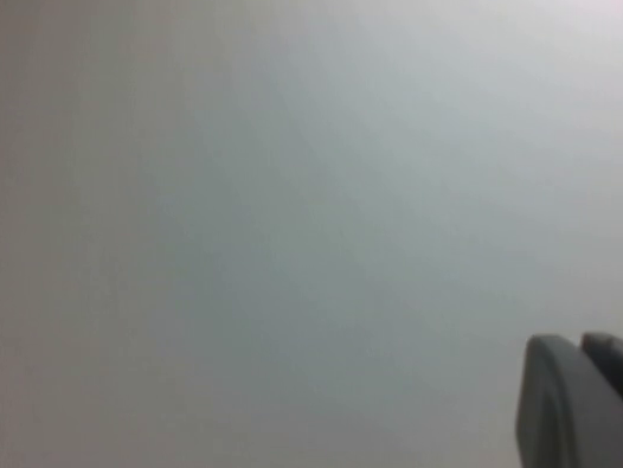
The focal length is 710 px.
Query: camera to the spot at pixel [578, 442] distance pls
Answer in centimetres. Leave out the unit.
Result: 8.0
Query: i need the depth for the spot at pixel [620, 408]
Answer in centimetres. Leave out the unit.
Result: 8.8
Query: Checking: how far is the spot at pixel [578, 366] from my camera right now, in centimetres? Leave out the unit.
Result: 10.1
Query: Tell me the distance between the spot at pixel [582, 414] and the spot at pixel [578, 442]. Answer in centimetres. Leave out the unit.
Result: 0.7
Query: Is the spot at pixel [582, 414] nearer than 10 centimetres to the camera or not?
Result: Yes
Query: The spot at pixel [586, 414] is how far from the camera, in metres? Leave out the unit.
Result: 0.086
